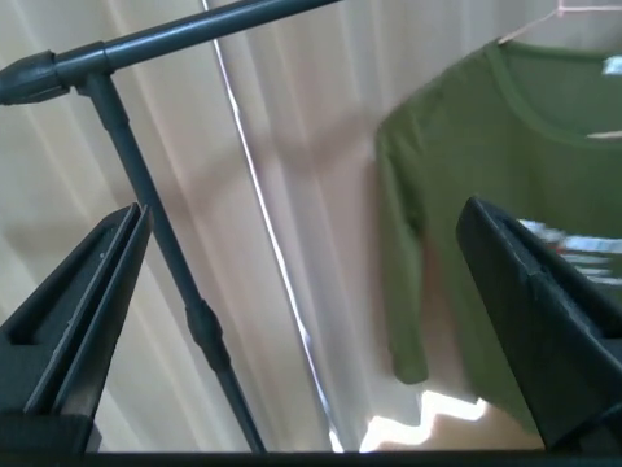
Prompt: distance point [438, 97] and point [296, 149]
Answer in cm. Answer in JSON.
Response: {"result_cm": 23.1}

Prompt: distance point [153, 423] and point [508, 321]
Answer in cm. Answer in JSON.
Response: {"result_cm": 90.9}

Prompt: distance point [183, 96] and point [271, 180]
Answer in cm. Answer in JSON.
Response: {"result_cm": 18.4}

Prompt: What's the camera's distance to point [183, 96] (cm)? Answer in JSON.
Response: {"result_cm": 59.2}

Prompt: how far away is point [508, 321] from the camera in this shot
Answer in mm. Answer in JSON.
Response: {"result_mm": 133}

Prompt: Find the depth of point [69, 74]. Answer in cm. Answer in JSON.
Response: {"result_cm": 29.1}

